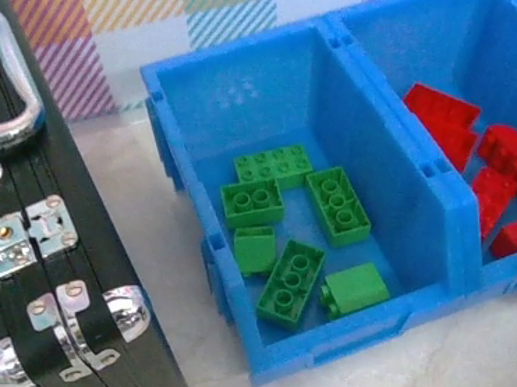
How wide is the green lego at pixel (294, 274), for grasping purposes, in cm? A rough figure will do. around 3 cm
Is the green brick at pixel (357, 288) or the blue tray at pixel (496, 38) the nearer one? the green brick
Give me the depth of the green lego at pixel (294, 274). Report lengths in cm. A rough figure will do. around 41 cm
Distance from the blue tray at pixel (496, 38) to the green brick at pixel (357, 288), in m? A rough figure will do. around 0.25 m
